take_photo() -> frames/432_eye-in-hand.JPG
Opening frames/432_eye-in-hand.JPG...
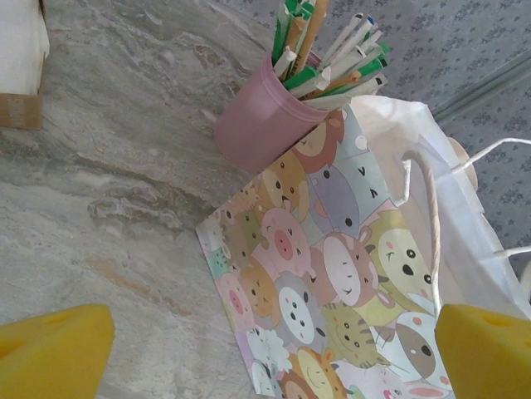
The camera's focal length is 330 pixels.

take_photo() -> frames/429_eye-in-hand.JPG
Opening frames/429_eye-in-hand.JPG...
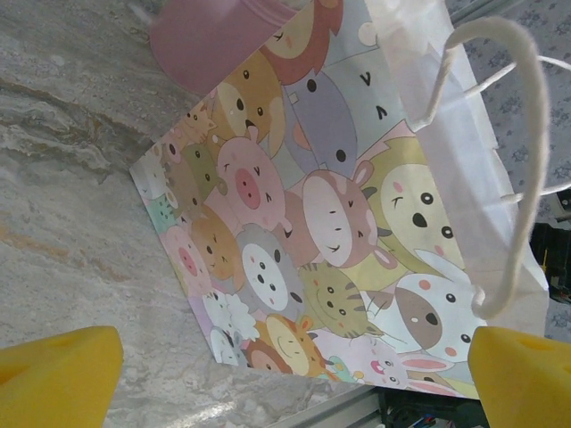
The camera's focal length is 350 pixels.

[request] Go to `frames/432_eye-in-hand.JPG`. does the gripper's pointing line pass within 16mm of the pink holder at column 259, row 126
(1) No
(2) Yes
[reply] (1)
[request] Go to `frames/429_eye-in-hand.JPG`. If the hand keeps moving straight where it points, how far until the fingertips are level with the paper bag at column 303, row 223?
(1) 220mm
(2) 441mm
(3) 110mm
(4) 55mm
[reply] (3)
